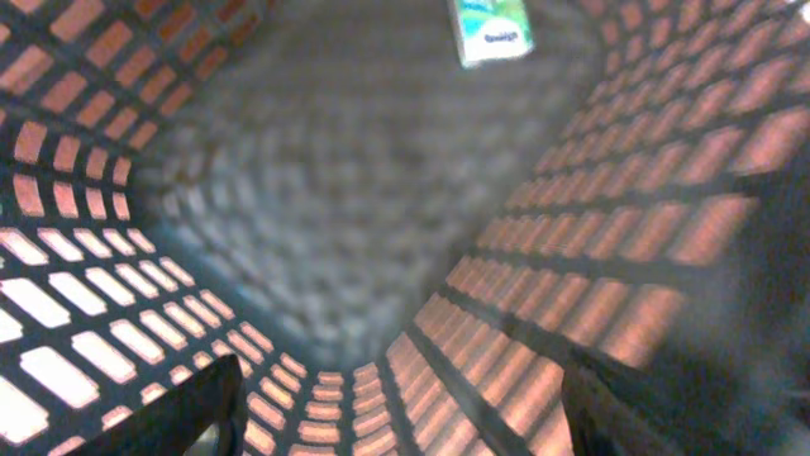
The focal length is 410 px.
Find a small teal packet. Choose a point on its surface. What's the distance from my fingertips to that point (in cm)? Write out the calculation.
Where the fingertips would meet: at (402, 374), depth ≈ 9.5 cm
Small teal packet: at (494, 33), depth ≈ 33.2 cm
Ahead = object depth - fingertip depth = 33.2 - 9.5 = 23.7 cm
Right of the fingertips ≈ 7.2 cm
Down from the fingertips ≈ -19.2 cm
Distance = sqrt(ahead^2 + right^2 + down^2) = sqrt(23.7^2 + 7.2^2 + (-19.2)^2) = 31.3 cm
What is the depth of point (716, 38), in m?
0.199
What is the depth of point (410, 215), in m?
0.319
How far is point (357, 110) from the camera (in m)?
0.325
